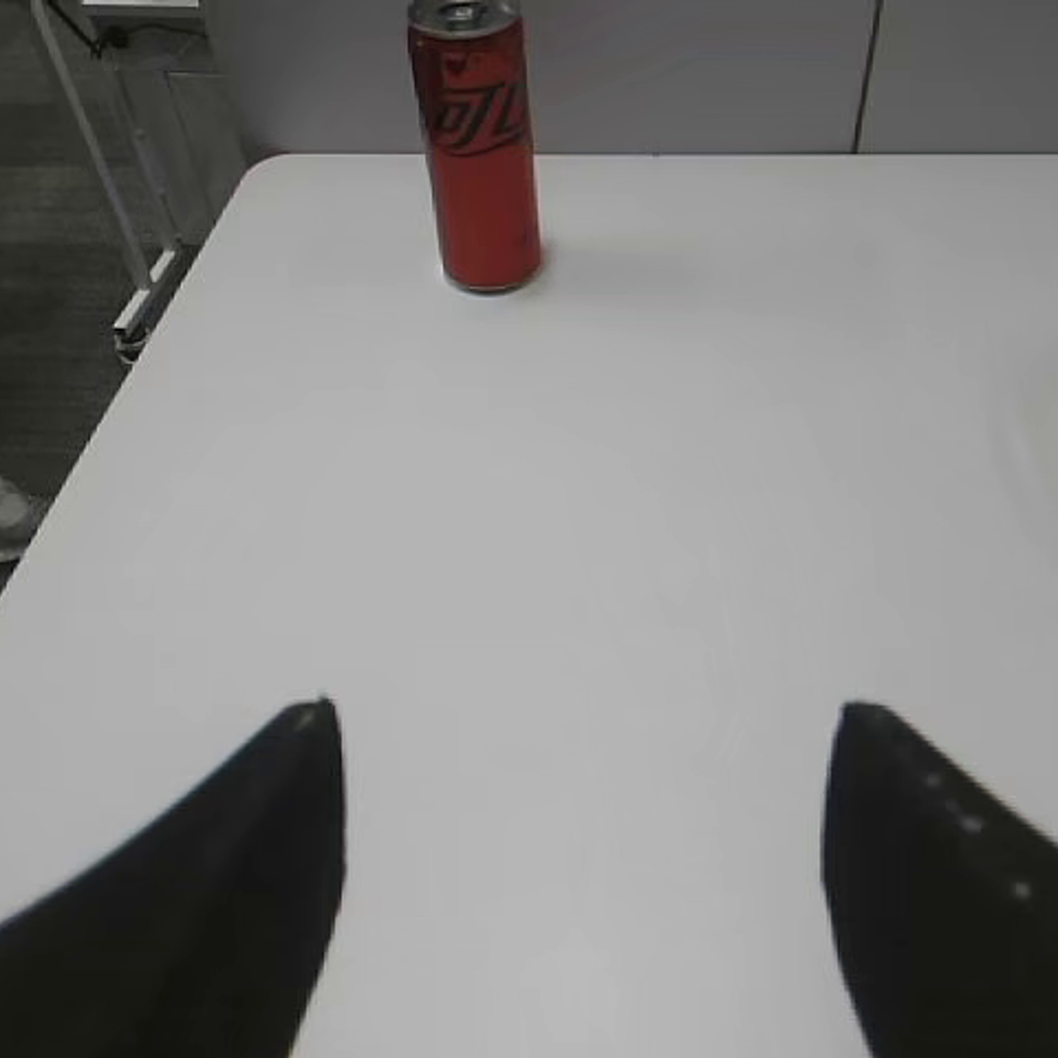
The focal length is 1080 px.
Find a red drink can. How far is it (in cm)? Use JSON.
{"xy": [474, 144], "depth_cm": 50.7}
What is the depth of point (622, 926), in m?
0.335
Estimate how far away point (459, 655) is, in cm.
40.8
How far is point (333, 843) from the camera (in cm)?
11.4
